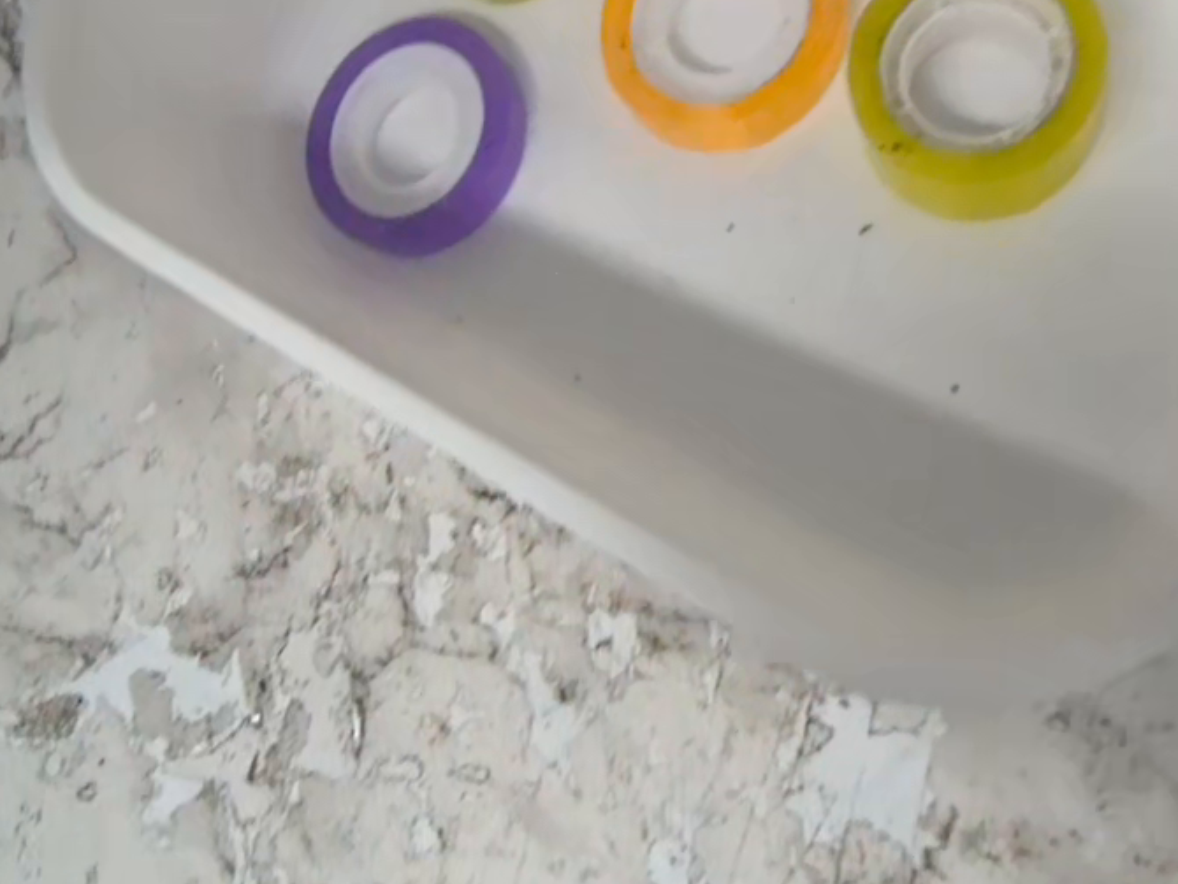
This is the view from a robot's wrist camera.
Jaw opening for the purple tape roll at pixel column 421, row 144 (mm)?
To grasp the purple tape roll at pixel column 421, row 144, the gripper must open about 53mm.

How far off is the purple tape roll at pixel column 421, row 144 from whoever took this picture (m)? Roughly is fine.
Relative to the camera, the purple tape roll at pixel column 421, row 144 sits at a depth of 0.28m.

